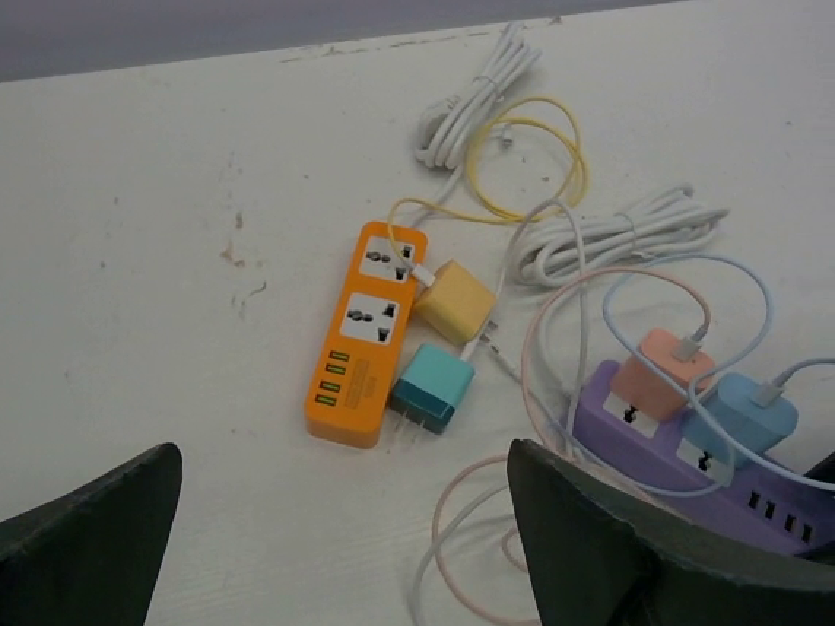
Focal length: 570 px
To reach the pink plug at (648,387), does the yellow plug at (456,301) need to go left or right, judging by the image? right
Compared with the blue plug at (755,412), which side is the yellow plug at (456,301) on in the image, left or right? left
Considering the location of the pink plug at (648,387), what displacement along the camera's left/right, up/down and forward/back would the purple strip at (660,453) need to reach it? 1.1 centimeters left, 4.0 centimeters up, 0.9 centimeters back
